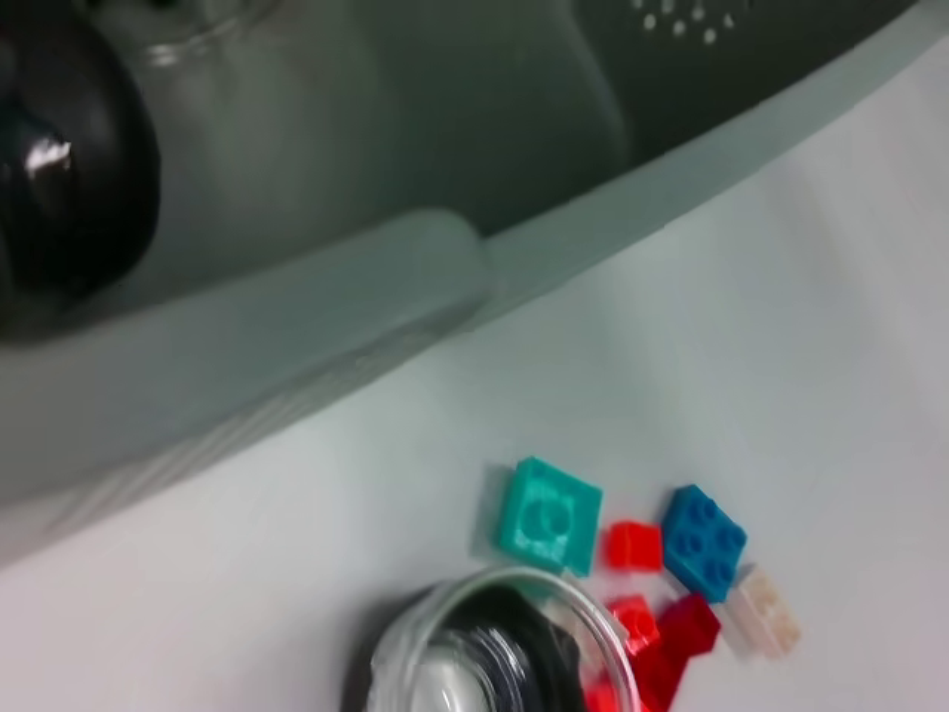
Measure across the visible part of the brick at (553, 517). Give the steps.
True span ~ 3.5 cm
Edge pixels: (502, 501), (598, 531)
Span in the image = sqrt((598 - 502)**2 + (531 - 501)**2) = 101 px
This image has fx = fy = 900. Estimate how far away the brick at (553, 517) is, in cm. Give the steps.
Depth = focal length * true span / span in the image = 900 * 3.5 / 101 = 31.2 cm
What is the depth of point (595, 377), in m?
0.345
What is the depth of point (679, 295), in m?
0.384
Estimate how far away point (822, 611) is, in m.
0.370
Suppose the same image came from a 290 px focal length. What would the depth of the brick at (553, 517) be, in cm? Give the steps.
Depth = focal length * true span / span in the image = 290 * 3.5 / 101 = 10.0 cm
